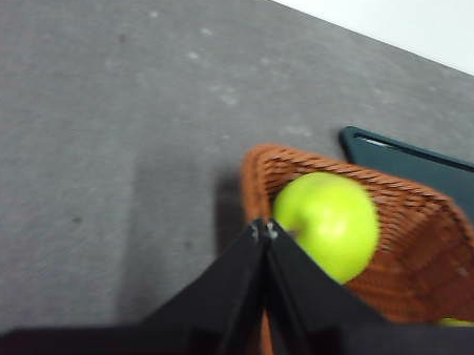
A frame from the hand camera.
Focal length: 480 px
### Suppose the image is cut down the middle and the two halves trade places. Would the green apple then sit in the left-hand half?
yes

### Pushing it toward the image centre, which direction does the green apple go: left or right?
left

